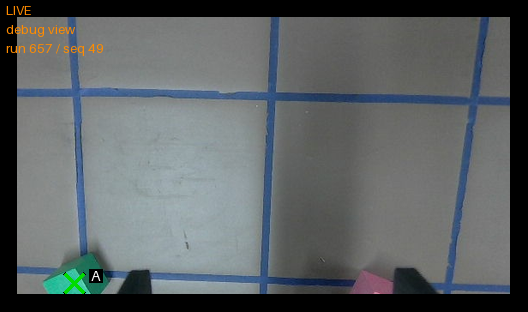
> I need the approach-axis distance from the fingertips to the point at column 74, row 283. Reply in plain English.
About 0.301 m.
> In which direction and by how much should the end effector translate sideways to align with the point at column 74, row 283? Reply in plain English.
0.223 m left to line up with the point at column 74, row 283.
